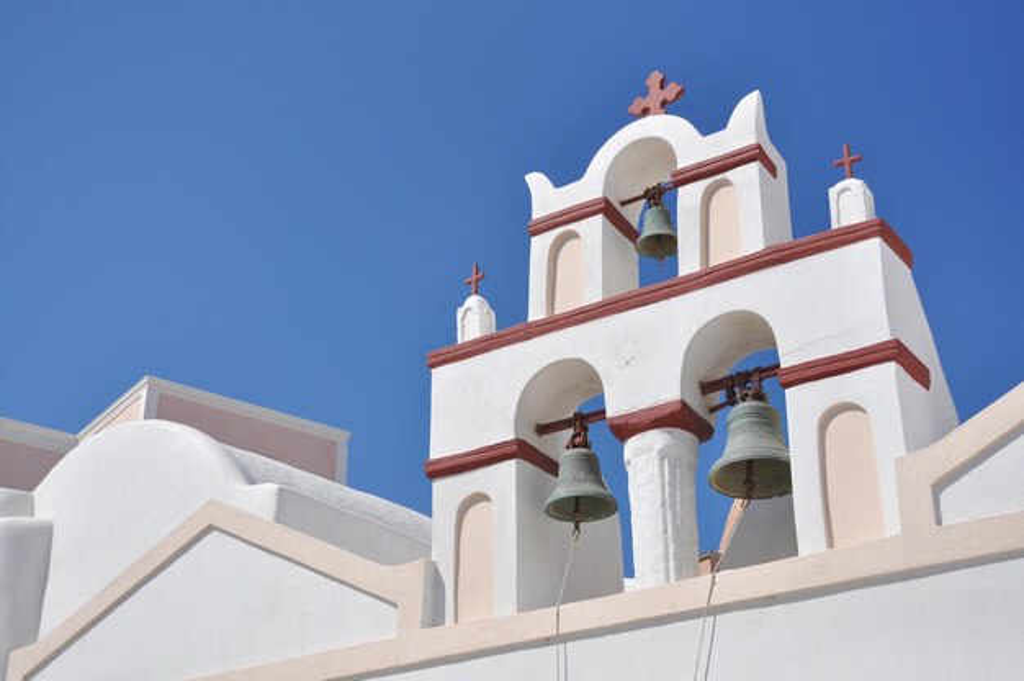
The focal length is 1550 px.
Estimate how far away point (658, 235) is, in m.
7.871
